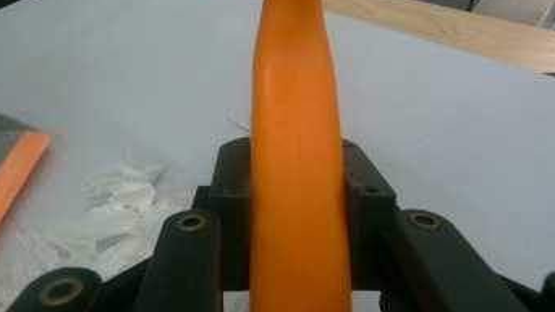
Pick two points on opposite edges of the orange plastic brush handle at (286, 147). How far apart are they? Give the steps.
True span: about 2.2 cm
Edge pixels: (253, 148), (341, 146)
Span in pixels = sqrt((341 - 253)^2 + (148 - 146)^2) = 88 px
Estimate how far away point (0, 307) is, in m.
0.176
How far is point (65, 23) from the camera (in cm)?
37.7
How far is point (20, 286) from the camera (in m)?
0.182
